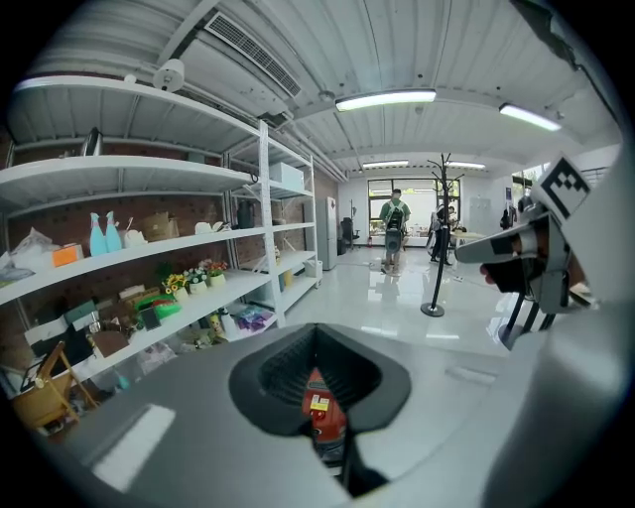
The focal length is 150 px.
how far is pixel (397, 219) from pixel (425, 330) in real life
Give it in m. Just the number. 2.15
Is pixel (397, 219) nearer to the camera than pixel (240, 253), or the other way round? pixel (240, 253)
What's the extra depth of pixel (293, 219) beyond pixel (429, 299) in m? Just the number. 1.02
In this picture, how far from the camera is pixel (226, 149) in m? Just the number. 1.13
